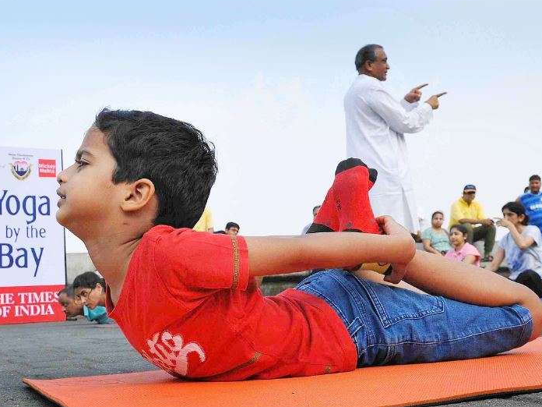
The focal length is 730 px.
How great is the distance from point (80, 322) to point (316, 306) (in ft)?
23.3

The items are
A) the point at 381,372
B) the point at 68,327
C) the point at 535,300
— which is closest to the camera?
the point at 381,372

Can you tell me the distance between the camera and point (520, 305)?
8.67ft

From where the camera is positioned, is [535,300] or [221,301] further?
[535,300]

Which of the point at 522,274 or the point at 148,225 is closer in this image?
the point at 148,225

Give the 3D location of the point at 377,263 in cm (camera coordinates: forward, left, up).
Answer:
(233, -34, -19)

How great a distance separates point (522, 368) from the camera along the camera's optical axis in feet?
7.32

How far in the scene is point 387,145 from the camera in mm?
5527

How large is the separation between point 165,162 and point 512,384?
1150mm

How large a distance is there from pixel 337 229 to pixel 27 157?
790cm

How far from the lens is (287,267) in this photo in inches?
79.9

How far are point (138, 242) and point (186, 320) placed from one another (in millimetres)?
279

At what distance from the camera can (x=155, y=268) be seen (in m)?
1.93

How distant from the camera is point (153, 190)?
212 centimetres

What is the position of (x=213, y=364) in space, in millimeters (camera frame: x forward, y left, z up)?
(2169, 170, -478)

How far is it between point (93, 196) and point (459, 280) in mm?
1276

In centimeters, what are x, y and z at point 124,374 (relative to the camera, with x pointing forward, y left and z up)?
(266, 53, -62)

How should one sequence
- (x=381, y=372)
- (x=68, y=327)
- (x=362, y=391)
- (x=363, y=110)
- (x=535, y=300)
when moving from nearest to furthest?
1. (x=362, y=391)
2. (x=381, y=372)
3. (x=535, y=300)
4. (x=363, y=110)
5. (x=68, y=327)

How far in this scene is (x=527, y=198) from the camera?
10846mm

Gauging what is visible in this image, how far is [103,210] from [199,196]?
302mm

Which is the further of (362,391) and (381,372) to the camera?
(381,372)

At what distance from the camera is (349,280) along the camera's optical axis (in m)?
2.46

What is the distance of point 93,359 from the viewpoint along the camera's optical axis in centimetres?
364
